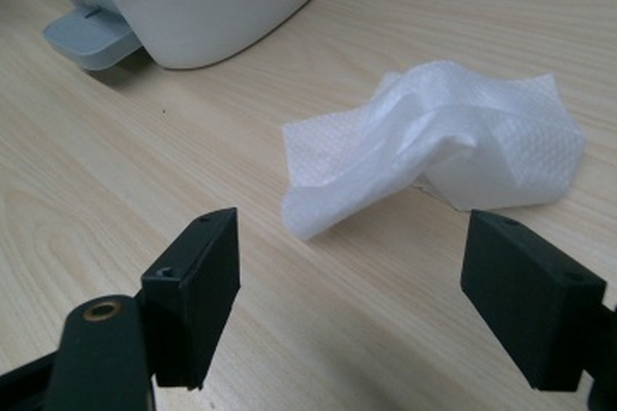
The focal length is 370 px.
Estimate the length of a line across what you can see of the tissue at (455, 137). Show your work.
Real size ~ 13.3 cm
Endpoints: (289, 163), (573, 119)
Apparent size = sqrt((573 - 289)**2 + (163 - 119)**2) = 287 px
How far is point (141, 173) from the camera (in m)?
0.197
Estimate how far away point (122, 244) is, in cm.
17.4
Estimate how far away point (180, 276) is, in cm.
6.7
